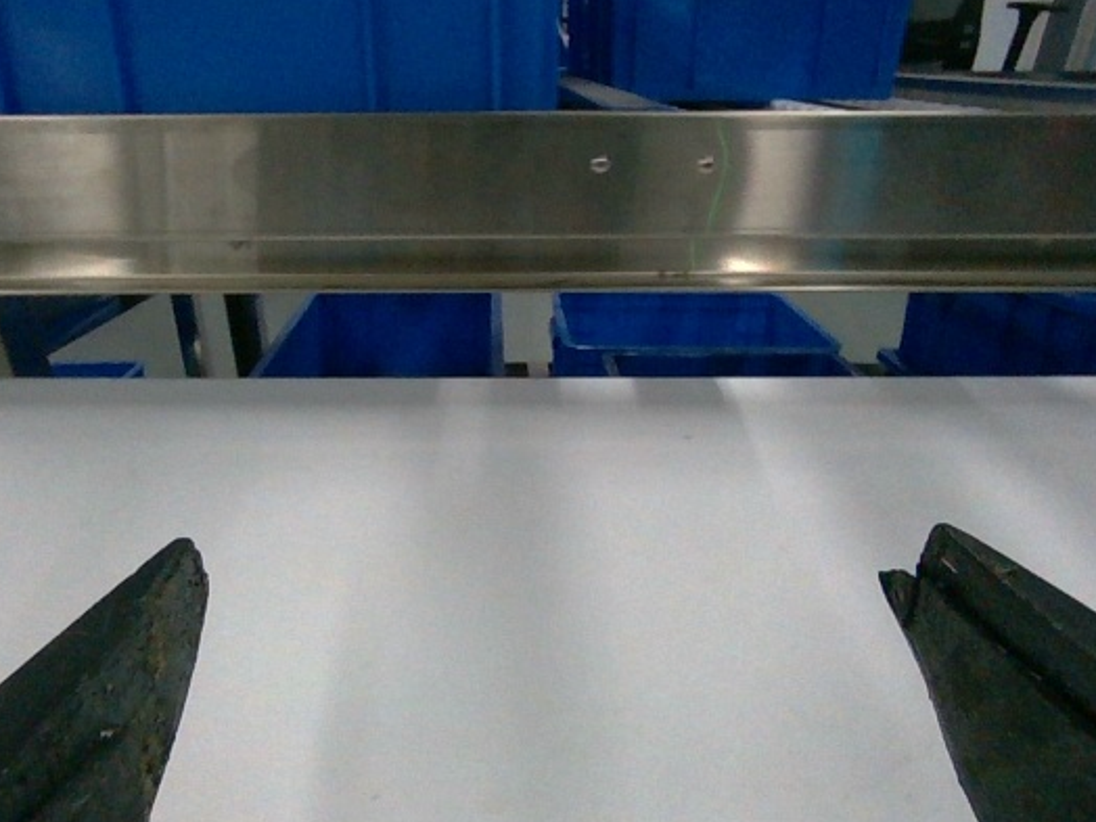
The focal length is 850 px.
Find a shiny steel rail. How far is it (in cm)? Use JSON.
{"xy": [24, 203], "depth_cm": 45.8}
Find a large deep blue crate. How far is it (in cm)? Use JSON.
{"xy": [959, 333], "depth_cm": 100.8}
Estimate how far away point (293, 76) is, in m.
0.45
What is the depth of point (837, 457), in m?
0.49
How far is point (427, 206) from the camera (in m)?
0.46
